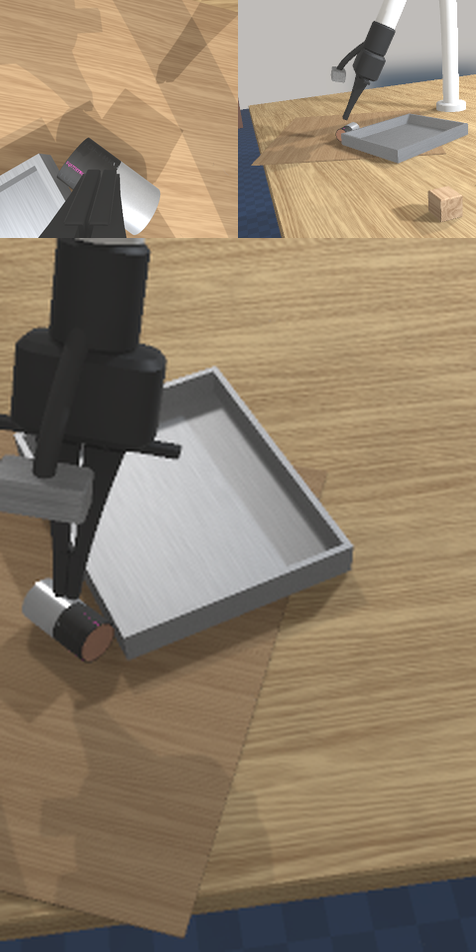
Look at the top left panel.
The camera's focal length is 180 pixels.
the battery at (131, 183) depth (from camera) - 11.0 cm
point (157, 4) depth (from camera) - 18.2 cm
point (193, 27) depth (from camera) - 18.0 cm
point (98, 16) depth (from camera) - 17.2 cm
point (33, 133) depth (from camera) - 14.1 cm
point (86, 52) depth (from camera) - 16.1 cm
